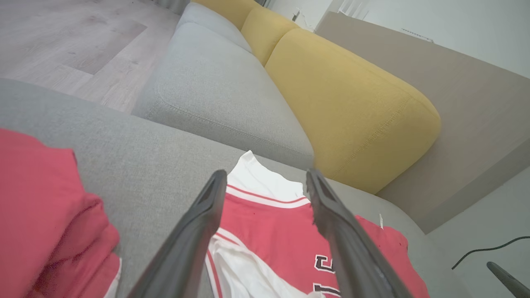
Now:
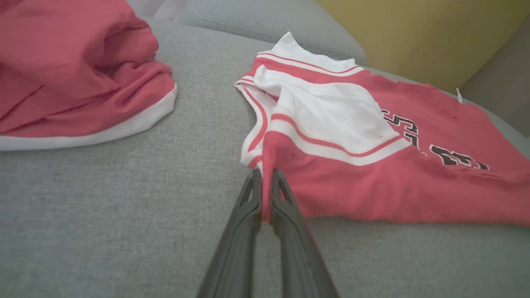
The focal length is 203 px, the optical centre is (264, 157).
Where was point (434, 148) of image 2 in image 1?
out of view
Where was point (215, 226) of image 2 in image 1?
out of view
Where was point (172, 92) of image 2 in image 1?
[115, 280]
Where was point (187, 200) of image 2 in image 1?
out of view
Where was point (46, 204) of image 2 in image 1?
out of view
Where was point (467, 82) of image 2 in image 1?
[389, 182]
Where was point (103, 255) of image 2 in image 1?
out of view
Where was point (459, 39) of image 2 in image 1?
[385, 155]
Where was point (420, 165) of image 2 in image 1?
out of view
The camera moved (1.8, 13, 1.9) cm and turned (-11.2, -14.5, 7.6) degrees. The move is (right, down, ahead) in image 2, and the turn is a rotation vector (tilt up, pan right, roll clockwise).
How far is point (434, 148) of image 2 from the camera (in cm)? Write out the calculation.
Same point in image 1: out of view, so can't triangulate
Depth ≈ 22.7 cm
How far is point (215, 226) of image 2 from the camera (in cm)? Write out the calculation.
Same point in image 1: out of view, so can't triangulate
Depth ≈ 12.4 cm
